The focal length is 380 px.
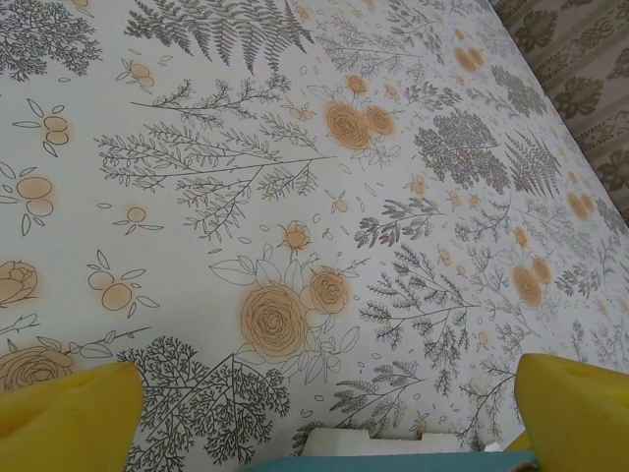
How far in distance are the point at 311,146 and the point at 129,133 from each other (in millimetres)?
120

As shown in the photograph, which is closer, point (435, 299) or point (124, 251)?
point (124, 251)

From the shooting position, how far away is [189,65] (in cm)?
24.5

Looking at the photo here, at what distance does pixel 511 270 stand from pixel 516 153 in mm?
182

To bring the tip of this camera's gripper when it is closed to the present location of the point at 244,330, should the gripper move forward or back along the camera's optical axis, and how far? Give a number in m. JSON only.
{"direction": "forward", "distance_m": 0.101}

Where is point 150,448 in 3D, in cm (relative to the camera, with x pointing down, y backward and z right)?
(8.6, -15.4, -6.8)

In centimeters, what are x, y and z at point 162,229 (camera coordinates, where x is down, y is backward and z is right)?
(-0.4, -19.3, -7.9)

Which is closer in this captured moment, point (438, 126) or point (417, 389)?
point (417, 389)

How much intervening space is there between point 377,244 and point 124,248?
162 millimetres

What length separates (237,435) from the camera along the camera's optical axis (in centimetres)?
17.3

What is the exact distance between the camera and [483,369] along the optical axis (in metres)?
0.276

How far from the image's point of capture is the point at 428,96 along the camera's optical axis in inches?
15.70

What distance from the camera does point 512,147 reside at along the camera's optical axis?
458 millimetres

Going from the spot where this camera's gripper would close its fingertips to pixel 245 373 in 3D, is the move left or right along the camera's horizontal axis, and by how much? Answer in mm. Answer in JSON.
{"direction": "left", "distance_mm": 37}

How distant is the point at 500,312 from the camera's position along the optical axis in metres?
0.314

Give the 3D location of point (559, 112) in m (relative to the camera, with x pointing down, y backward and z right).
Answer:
(-0.214, -0.653, 0.417)

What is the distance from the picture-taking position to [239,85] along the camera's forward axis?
26.2 cm

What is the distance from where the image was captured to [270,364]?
19.5cm

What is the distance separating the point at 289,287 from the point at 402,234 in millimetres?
110

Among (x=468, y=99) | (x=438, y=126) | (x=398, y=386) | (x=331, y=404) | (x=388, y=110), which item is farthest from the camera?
(x=468, y=99)

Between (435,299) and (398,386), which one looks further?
(435,299)

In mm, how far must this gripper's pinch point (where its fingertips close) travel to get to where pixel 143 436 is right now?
106

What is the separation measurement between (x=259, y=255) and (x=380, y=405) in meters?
0.111

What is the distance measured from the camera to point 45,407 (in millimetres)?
71

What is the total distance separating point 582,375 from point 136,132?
0.218m

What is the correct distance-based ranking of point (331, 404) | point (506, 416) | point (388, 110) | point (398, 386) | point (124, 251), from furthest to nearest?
point (388, 110) → point (506, 416) → point (398, 386) → point (331, 404) → point (124, 251)

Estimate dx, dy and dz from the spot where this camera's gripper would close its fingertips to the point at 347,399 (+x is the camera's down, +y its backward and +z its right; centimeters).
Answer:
(5.5, -11.5, 1.4)
